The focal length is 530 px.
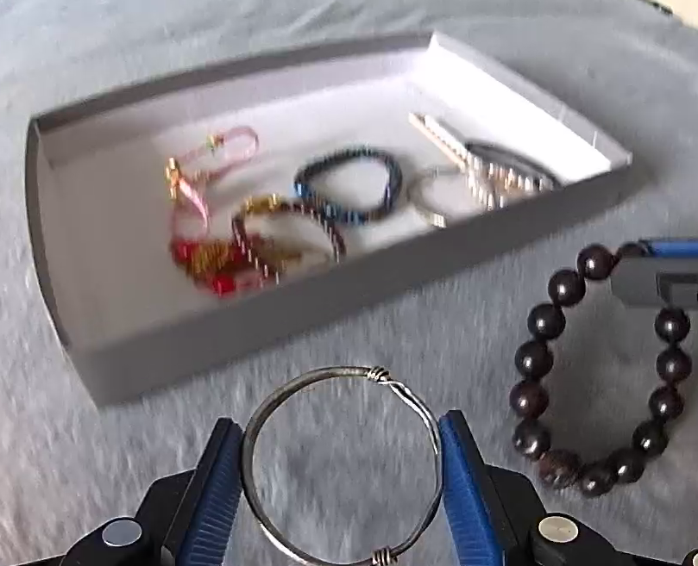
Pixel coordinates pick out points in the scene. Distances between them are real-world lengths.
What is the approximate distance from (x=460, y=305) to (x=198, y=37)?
378 millimetres

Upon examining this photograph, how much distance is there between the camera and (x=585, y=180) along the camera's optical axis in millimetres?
241

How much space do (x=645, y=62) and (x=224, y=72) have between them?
476 mm

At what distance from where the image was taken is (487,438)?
17.7cm

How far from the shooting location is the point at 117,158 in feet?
0.934

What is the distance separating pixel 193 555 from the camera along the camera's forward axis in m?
0.076

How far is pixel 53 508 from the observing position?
0.145m

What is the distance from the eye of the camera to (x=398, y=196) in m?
0.270

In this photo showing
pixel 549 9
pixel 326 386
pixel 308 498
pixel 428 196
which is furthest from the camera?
pixel 549 9

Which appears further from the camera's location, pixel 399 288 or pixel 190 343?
pixel 399 288

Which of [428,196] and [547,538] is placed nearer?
[547,538]

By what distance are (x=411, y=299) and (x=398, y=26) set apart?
15.03 inches

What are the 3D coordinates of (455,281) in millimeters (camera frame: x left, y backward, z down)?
(-47, -231, -1)

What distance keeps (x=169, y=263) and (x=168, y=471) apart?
9.9cm

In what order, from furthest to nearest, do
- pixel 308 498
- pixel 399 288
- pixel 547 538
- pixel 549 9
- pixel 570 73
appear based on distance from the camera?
pixel 549 9 → pixel 570 73 → pixel 399 288 → pixel 308 498 → pixel 547 538

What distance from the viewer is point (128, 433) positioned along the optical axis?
6.65 inches

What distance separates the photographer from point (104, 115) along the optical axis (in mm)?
280

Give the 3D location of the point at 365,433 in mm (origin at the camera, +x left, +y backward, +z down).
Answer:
(-6, -177, 52)

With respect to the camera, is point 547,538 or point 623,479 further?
point 623,479

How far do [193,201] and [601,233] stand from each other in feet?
0.706

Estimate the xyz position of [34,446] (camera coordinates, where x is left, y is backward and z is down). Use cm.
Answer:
(11.3, -16.1, 5.8)

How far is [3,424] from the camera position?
165 millimetres

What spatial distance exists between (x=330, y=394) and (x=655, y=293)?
0.393ft
